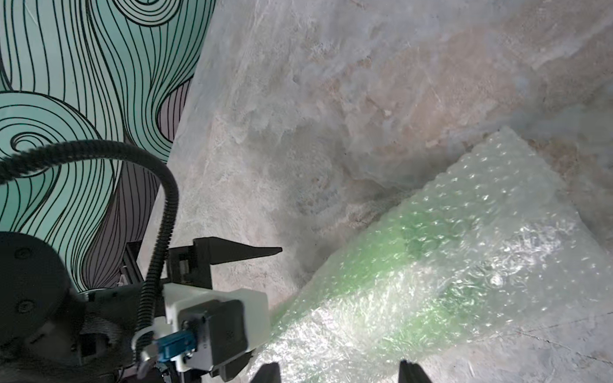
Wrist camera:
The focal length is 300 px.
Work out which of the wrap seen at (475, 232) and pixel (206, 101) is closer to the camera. The wrap seen at (475, 232).
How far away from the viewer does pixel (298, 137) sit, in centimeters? Approximately 35.0 centimeters.
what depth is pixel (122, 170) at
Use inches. Approximately 24.8 inches.
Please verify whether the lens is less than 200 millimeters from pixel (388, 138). no
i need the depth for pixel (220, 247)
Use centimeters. Close to 26.0 centimeters.
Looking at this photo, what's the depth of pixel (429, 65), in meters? About 0.256 meters.
